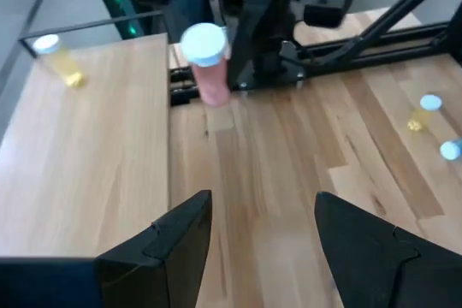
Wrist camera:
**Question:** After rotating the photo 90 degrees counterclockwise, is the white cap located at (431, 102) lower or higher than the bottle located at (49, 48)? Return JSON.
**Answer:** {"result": "higher"}

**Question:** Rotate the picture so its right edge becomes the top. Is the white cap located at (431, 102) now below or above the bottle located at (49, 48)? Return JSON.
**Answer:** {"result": "above"}

